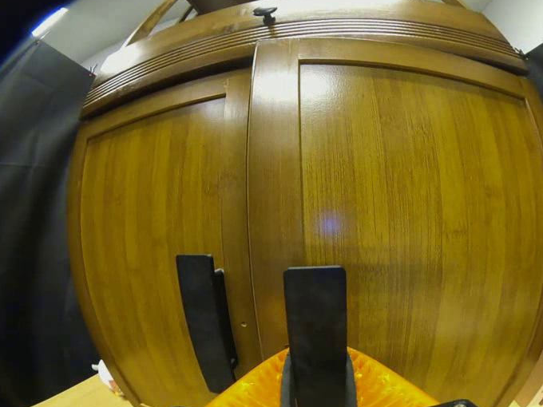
Q1. Say which is nearer to the lens: the surface at 172,373 or the surface at 416,239.
A1. Closer: the surface at 416,239

Q2. is the surface at 208,239 further away than 40 cm from cam
A2. No

Q3. Is the camera closer to the surface at 330,354 than to the surface at 326,196?
A3. Yes

Q4. Give me the depth of the surface at 424,185.
A4. Approximately 16.5 cm.

